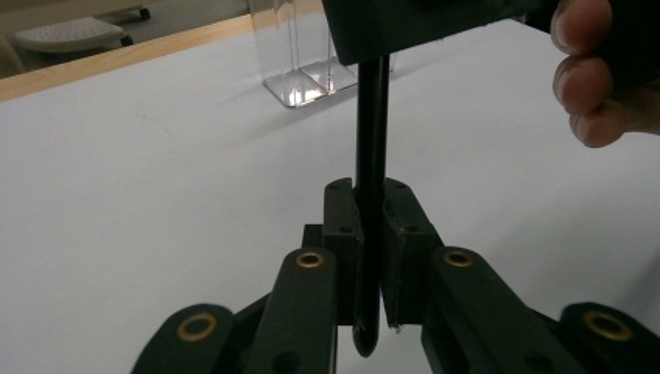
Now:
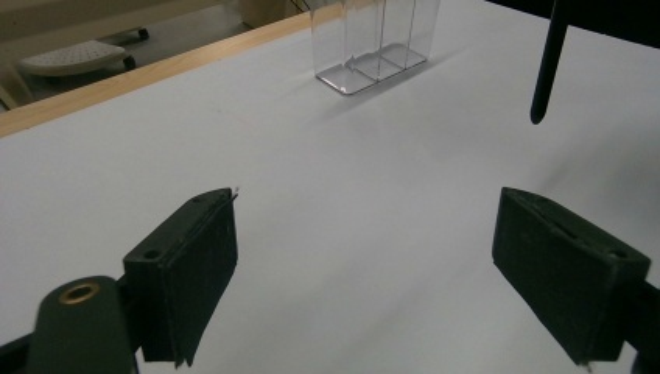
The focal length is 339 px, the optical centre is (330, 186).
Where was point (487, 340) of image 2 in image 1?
out of view
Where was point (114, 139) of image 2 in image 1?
[19, 143]
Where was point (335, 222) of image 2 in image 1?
[232, 266]
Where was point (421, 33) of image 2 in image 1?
hidden
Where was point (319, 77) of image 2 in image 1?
[266, 84]
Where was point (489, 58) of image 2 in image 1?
[463, 72]
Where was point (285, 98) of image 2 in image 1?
[222, 107]
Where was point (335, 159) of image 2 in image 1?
[255, 186]
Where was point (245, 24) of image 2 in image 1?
[249, 9]
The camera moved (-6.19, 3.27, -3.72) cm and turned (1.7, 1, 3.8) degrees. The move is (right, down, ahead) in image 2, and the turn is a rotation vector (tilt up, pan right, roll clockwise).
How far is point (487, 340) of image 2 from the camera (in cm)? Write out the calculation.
Same point in image 1: out of view, so can't triangulate
Estimated depth ≈ 18.0 cm
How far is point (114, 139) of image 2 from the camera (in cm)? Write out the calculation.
Same point in image 1: (19, 143)
Lens distortion: small
Without the rotation = (19, 143) rotated by (-1.7, -1, -3.8) degrees = (7, 174)
Shift in x = 7 − 114 = -107 px
Pixels from centre = 7 − 330 = -323 px
Depth = (focal length × move right − pixels from centre × move ahead) ÷ shift = (339 × (-6.19) − (-323) × (-3.72)) ÷ (-107) = (-2098.41 − 1201.56) ÷ (-107) = -3299.97 ÷ (-107) = 30.8 cm
